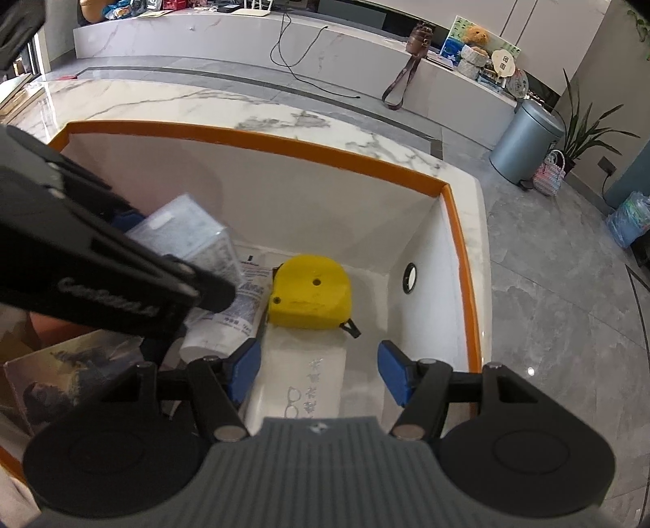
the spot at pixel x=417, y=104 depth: 52.3in
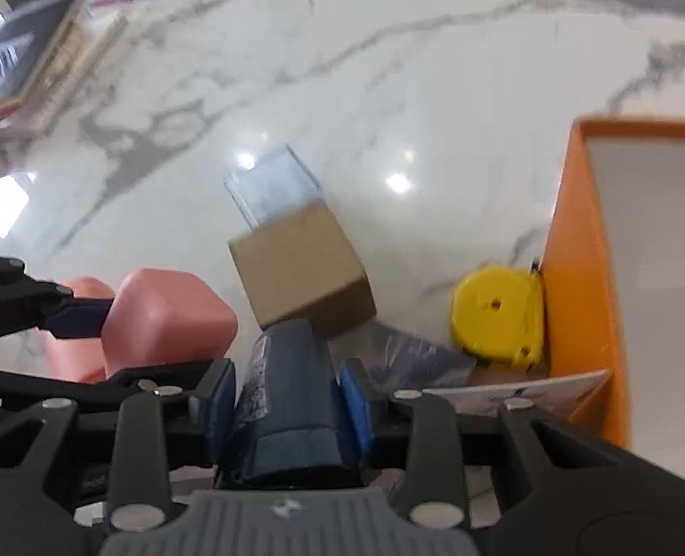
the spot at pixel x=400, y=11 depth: 16.9in
